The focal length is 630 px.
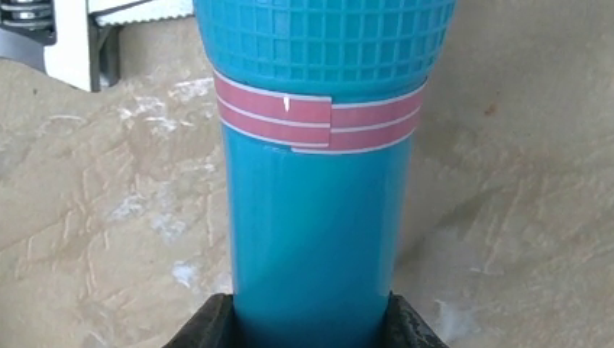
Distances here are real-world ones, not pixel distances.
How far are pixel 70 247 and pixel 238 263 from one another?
0.359 ft

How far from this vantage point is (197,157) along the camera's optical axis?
0.182 metres

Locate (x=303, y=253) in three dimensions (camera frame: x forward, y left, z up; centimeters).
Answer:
(10.7, 0.1, -1.4)

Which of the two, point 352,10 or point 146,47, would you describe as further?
point 146,47

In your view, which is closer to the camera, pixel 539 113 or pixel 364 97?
pixel 364 97

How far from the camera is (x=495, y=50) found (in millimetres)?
151

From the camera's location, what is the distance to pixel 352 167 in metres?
0.100

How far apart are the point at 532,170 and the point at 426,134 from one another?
28 mm

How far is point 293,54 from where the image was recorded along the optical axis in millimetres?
90

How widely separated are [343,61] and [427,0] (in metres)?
0.014

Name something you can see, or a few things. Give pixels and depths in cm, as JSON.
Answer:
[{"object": "microphone", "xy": [325, 23], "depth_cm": 8.6}]

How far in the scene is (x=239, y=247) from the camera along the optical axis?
115mm

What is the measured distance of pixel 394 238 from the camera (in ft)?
0.382

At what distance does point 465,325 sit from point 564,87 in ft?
0.234

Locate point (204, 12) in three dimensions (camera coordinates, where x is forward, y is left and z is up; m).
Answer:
(0.096, 0.015, 0.024)

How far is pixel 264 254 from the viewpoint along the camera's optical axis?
111 millimetres

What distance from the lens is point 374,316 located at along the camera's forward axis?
121 millimetres

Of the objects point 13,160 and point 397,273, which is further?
point 13,160
